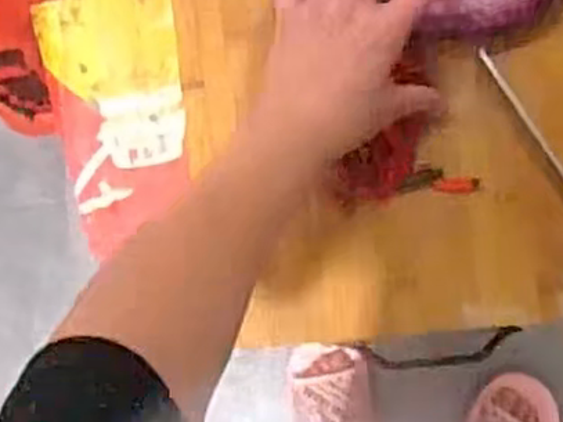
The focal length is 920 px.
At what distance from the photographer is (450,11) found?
599mm

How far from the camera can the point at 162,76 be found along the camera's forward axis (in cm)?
67.7

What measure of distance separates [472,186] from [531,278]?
7.3 centimetres

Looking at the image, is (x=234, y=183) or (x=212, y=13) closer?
(x=234, y=183)

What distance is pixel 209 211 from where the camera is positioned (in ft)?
1.516

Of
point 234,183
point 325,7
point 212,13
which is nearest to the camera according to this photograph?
point 234,183

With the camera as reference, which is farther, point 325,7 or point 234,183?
point 325,7

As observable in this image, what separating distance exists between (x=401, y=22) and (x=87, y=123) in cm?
25.8

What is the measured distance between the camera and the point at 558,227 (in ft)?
2.057

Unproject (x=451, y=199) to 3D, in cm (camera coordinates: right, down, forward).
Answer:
(11.8, -0.9, 64.6)

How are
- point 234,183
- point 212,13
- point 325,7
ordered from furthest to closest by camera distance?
point 212,13 > point 325,7 > point 234,183

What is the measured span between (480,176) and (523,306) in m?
0.091

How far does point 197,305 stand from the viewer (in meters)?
0.453

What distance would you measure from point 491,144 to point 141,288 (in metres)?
0.303

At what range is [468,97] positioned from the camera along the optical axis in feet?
2.090

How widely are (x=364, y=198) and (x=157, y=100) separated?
17.0 centimetres

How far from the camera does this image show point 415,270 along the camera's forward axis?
2.133 feet

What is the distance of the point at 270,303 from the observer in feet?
2.145

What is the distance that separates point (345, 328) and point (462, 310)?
0.081 metres

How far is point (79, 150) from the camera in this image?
0.685m

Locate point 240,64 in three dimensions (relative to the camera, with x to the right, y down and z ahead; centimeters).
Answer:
(-3.0, -10.6, 65.5)

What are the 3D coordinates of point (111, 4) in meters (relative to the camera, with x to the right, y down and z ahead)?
(-0.129, -0.156, 0.679)
